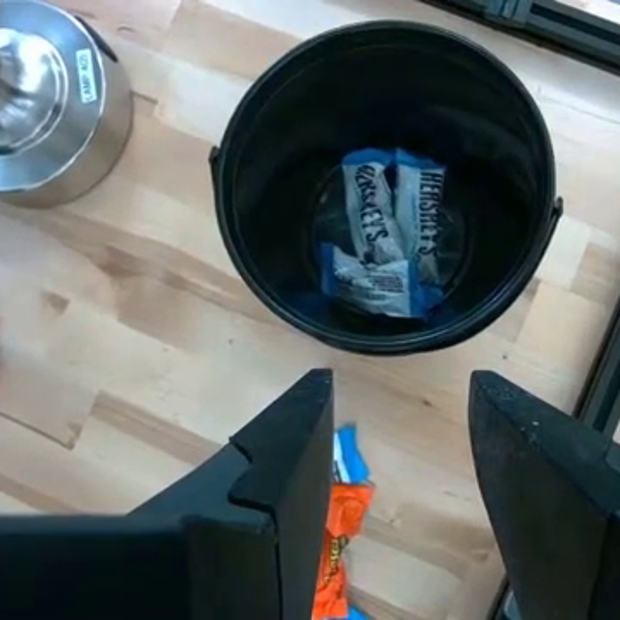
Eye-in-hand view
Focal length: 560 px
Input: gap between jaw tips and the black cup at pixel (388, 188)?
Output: 25.0 cm.
